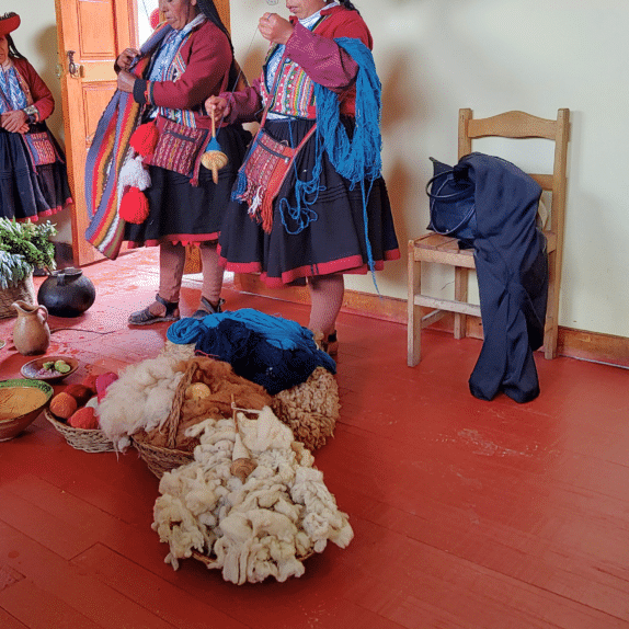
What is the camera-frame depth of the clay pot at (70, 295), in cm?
368.8
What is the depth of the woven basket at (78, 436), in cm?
232.0
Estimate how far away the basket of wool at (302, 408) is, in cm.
230.5
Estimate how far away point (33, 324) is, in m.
3.182
